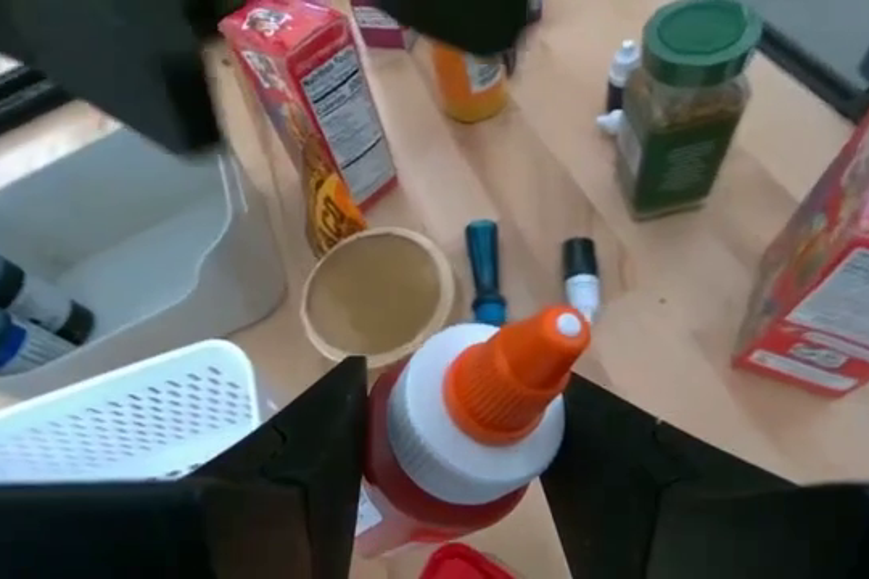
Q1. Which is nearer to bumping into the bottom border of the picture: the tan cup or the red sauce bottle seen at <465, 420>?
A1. the red sauce bottle

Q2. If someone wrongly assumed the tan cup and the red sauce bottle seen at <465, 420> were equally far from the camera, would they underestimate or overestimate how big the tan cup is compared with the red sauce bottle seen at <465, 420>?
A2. underestimate

